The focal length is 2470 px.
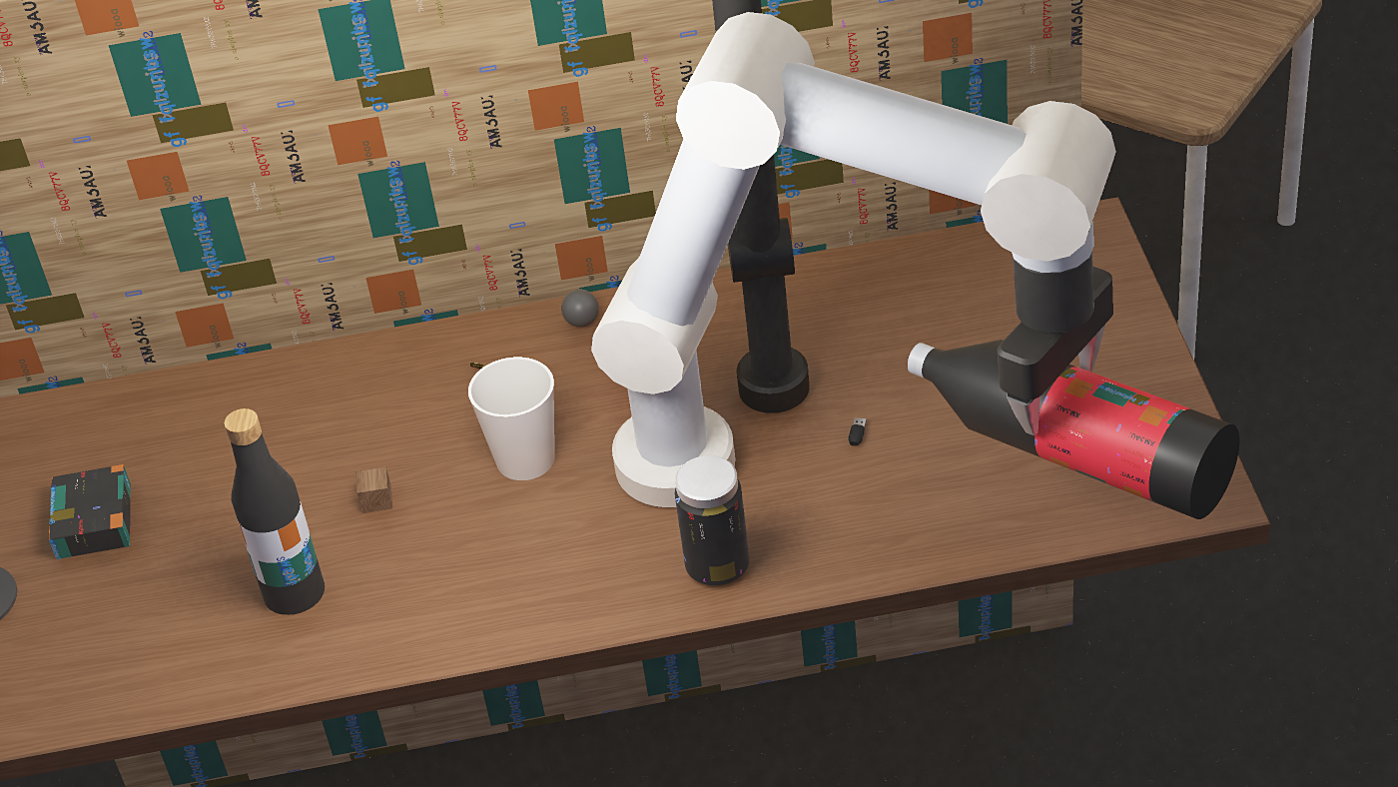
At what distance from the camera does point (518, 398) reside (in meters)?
2.463

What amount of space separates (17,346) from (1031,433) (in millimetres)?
1244

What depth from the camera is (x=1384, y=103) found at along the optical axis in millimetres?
4219

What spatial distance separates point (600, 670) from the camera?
3.353 metres

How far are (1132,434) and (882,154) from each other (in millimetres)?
338

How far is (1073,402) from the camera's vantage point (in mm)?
2171

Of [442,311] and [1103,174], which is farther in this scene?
[442,311]

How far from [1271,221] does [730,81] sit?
2203mm

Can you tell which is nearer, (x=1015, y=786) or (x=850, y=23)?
(x=850, y=23)

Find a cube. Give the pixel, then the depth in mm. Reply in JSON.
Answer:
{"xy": [373, 489], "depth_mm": 2422}

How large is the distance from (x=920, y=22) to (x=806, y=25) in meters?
0.128

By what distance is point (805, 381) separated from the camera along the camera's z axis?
2482mm

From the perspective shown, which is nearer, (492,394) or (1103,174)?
(1103,174)

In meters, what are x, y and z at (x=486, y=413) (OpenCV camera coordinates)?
(-0.205, 0.020, 2.381)

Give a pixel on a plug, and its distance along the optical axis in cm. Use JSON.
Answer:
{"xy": [857, 431], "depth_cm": 244.5}

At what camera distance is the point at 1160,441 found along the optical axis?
2124mm

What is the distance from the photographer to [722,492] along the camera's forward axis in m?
2.247

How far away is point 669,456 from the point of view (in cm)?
239.0

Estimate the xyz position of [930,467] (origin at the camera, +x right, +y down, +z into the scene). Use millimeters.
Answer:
(226, 73, 2414)
